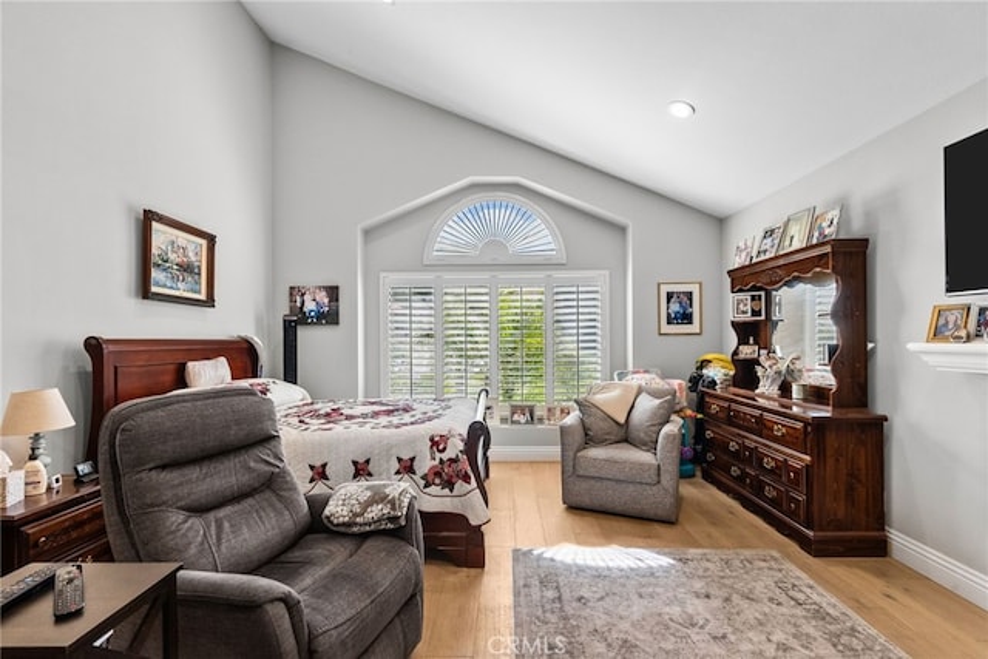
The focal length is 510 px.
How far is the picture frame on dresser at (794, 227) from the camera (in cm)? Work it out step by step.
Endpoints: (813, 207), (779, 252)
Real size ≈ 40.0 cm
Size in pixels = √((813 - 779)² + (252 - 207)²) = 56 px
Distance = focal length · real size / size in pixels = 510 · 40.0 / 56 = 364.3 cm
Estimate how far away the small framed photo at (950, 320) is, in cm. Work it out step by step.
Endpoints: (926, 334), (969, 334)
Real size ≈ 20.6 cm
Size in pixels = 969 - 926 = 43 px
Distance = focal length · real size / size in pixels = 510 · 20.6 / 43 = 244.3 cm
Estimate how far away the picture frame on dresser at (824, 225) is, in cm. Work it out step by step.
Endpoints: (839, 206), (809, 243)
Real size ≈ 31.1 cm
Size in pixels = √((839 - 809)² + (243 - 206)²) = 48 px
Distance = focal length · real size / size in pixels = 510 · 31.1 / 48 = 330.4 cm
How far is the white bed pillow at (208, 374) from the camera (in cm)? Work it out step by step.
Endpoints: (184, 377), (230, 370)
Real size ≈ 32.1 cm
Size in pixels = √((230 - 184)² + (377 - 370)²) = 47 px
Distance = focal length · real size / size in pixels = 510 · 32.1 / 47 = 348.3 cm
